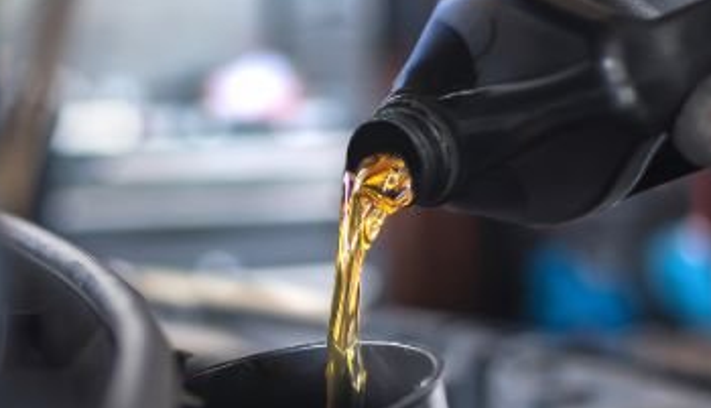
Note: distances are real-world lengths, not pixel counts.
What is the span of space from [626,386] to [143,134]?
3775 millimetres

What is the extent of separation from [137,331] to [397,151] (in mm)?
203

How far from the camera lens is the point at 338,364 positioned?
755 mm

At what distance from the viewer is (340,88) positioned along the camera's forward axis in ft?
19.3

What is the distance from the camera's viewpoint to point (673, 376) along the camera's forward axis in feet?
5.32

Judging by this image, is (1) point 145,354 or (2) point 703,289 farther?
(2) point 703,289

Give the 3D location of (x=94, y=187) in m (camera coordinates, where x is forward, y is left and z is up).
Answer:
(4.99, 0.85, 0.05)

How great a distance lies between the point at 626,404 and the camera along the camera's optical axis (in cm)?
158

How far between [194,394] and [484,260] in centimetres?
600

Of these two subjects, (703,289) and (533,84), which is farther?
(703,289)

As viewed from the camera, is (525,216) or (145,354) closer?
(145,354)

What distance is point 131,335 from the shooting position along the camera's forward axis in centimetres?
61

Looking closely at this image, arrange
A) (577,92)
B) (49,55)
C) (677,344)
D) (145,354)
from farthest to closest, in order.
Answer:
(677,344) > (49,55) > (577,92) > (145,354)

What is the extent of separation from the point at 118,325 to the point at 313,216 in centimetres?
481

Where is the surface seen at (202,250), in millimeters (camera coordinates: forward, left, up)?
(5198, 520, -159)

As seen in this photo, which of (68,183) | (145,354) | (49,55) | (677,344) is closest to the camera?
(145,354)

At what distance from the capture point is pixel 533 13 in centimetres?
79

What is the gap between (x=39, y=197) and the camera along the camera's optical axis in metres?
3.81

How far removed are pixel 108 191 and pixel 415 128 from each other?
170 inches

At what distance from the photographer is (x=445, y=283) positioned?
677 cm

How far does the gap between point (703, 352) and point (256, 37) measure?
2.06m

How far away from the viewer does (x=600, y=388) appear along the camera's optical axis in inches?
64.6

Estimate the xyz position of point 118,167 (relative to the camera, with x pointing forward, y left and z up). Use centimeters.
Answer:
(503, 78, 12)
